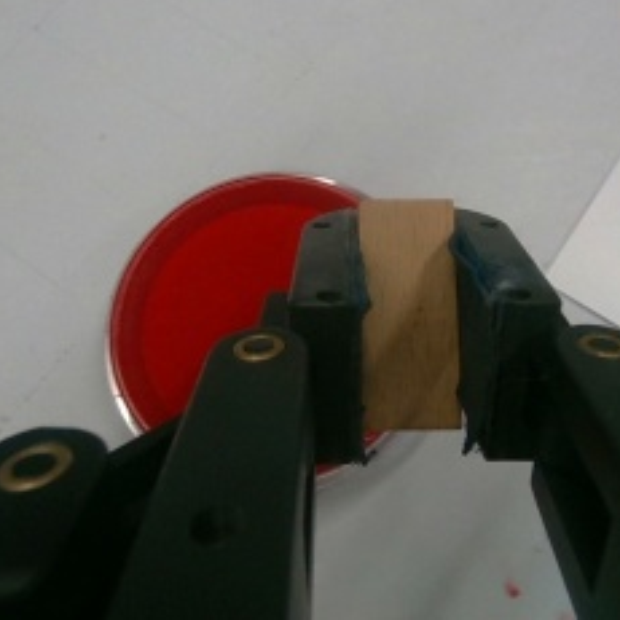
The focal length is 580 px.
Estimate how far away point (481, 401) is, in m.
0.09
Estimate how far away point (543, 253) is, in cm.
15.6
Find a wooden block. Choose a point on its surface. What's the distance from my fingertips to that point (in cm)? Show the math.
Where the fingertips would meet: pixel (396, 273), depth ≈ 10.8 cm
Wooden block: pixel (403, 224), depth ≈ 10.0 cm
Ahead = object depth − fingertip depth = 10.0 − 10.8 = -0.8 cm
Right of the fingertips ≈ 0.1 cm
Down from the fingertips ≈ -0.8 cm
Distance = √(ahead² + right² + down²) = √((-0.8)² + 0.1² + (-0.8)²) = 1.1 cm
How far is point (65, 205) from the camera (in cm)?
16.3
